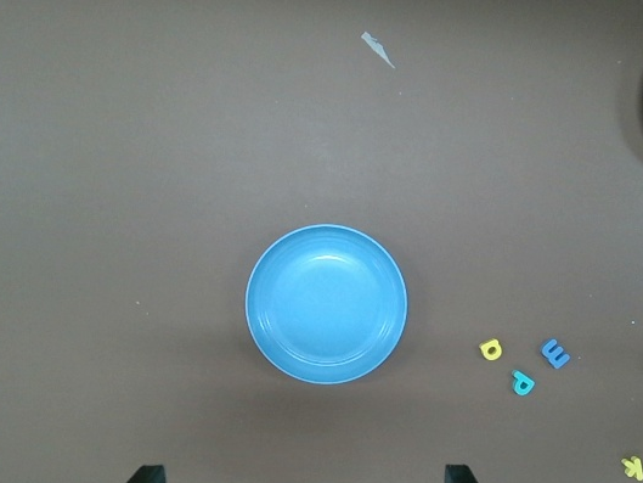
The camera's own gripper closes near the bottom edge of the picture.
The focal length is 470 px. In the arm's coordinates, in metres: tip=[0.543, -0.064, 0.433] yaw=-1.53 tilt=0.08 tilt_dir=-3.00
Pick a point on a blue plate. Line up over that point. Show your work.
Blue plate: pixel (326, 288)
Spot straight below the gripper: (326, 290)
Offset right in the image: about 0.000 m
Offset up in the image: about 0.002 m
Image right, in the arm's axes = (cos(yaw), sin(yaw)) = (cos(-1.53), sin(-1.53)) = (0.041, -0.999)
Image up, in the arm's axes = (-sin(yaw), cos(yaw)) = (0.999, 0.041)
Move = offset right * image right + offset up * image up = 0.000 * (0.041, -0.999) + 0.002 * (0.999, 0.041) = (0.002, 0.000) m
Goal = tip + move = (0.543, -0.064) + (0.002, 0.000) = (0.545, -0.064) m
Distance to move = sqrt(0.002^2 + 0.000^2) = 0.002 m
Lined up to begin with (within 0.02 m)? 0.002 < 0.02, so yes
